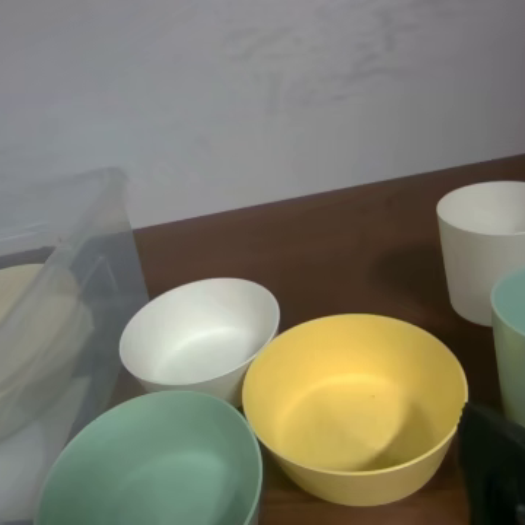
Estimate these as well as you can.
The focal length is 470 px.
Checking alignment with the container at <505, 216>: does the arm go left or right? Answer: Right.
What distance is the container at <505, 216> from the camera at? Answer: ~34.2 centimeters.
What is the current distance between the fingertips and the green bowl at <158, 467>? Answer: ~22.5 centimeters.
Which way, and how far, should the hand shift sideways to be centered on the yellow bowl at <355, 385>? Answer: Right: 9.8 centimeters.
How far must the jaws travel forward to reach the level of the yellow bowl at <355, 385>? Answer: ~18.2 centimeters.
